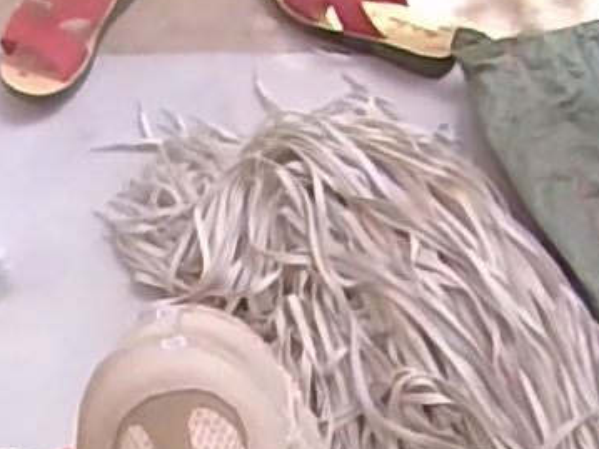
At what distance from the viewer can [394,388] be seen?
2.641 feet

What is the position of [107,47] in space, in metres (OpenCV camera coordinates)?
(-0.201, -0.186, 1.073)

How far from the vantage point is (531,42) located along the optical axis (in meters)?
1.051

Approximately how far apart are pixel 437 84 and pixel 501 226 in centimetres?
25.1

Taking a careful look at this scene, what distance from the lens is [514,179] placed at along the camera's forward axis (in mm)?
979

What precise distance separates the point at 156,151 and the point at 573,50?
1.530 feet

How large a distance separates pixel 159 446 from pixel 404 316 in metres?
0.475

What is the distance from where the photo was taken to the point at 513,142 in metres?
0.998

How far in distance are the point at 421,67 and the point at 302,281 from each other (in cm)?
32.4

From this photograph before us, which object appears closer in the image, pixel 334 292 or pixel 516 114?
pixel 334 292

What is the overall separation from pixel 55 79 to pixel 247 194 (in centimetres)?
26.3

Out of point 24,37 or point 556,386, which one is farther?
point 24,37

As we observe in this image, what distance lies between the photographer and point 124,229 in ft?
3.087

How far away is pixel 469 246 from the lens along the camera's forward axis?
33.95 inches

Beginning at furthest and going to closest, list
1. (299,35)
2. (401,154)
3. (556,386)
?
1. (299,35)
2. (401,154)
3. (556,386)

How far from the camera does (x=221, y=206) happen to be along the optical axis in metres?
0.907

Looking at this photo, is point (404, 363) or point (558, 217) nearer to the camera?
point (404, 363)

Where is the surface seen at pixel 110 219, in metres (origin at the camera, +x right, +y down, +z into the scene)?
(-0.176, -0.005, 0.949)

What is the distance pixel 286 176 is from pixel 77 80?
27.8cm

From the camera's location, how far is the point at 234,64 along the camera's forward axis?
1085 mm

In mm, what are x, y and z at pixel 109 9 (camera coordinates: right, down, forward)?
(-201, -227, 1082)

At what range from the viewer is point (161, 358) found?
393mm

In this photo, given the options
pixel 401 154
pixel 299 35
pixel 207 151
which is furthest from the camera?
pixel 299 35
